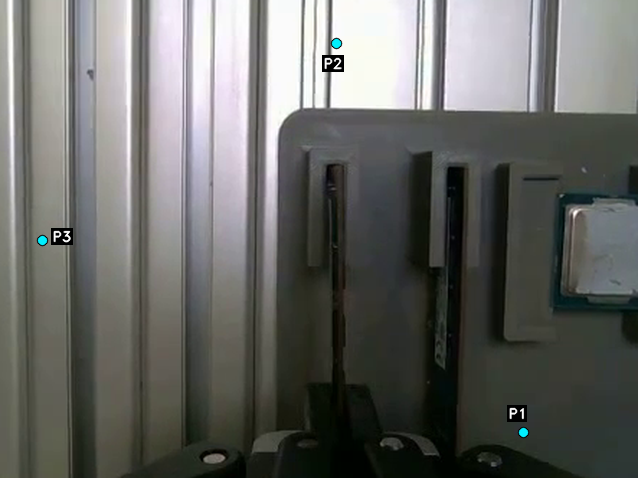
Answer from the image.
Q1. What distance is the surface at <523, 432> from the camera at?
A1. The surface at <523, 432> sits 7.9 inches from the camera.

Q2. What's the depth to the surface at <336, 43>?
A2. The image puts the surface at <336, 43> at a depth of 7.5 inches.

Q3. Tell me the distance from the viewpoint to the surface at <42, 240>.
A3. Measured from the camera, the surface at <42, 240> is 7.5 inches away.

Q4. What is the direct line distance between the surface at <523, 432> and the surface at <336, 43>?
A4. A straight line from the surface at <523, 432> to the surface at <336, 43> would be 5.8 inches long.

